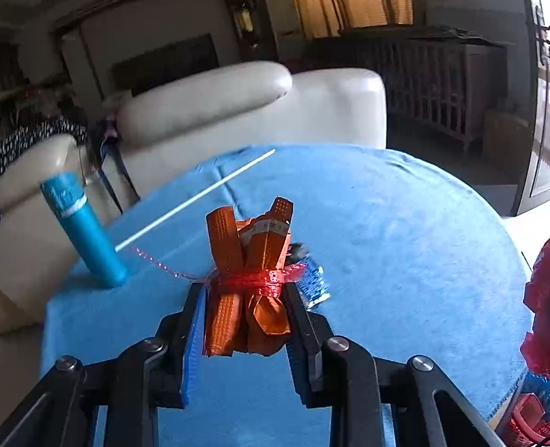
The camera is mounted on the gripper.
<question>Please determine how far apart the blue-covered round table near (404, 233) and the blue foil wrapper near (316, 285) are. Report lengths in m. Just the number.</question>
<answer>0.187</answer>
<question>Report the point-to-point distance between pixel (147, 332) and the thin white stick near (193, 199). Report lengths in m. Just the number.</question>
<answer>0.369</answer>
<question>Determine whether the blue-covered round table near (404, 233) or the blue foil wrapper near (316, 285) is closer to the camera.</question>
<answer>blue foil wrapper</answer>
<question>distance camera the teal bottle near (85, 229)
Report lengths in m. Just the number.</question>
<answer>0.399</answer>
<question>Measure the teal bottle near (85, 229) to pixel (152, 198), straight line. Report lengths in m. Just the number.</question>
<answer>0.334</answer>
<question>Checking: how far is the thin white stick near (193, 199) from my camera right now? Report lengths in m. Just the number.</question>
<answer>0.664</answer>
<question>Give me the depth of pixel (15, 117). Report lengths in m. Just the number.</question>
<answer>1.846</answer>
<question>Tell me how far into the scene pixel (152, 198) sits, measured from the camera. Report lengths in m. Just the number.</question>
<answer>0.723</answer>
